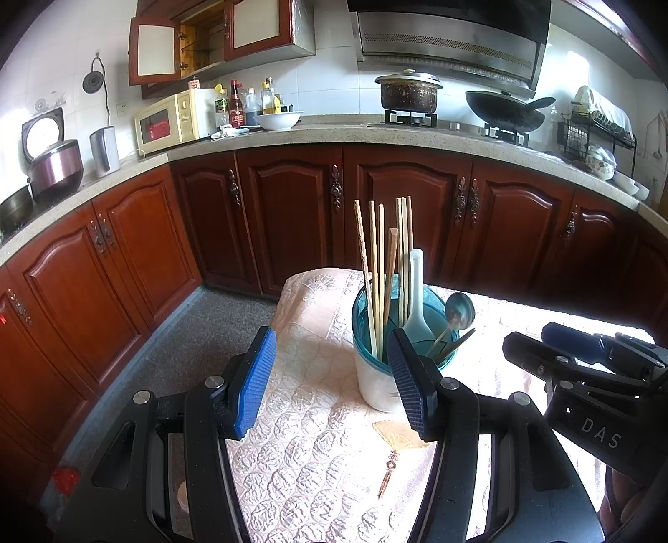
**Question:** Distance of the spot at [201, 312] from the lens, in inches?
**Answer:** The camera is 47.5 inches from the spot at [201, 312].

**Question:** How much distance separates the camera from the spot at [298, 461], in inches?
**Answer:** The depth is 9.3 inches.

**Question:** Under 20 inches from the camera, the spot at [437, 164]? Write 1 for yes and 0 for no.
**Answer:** 0

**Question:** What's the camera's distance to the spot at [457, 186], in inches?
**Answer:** Close to 26.7 inches.

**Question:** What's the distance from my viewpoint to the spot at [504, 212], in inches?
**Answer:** Roughly 26.2 inches from the viewpoint.

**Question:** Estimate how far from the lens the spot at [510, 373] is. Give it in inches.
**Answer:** 12.1 inches, roughly.

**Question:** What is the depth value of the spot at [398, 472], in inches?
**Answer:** Its depth is about 8.7 inches.

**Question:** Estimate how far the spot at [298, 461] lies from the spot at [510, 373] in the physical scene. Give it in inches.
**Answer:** Roughly 13.0 inches.

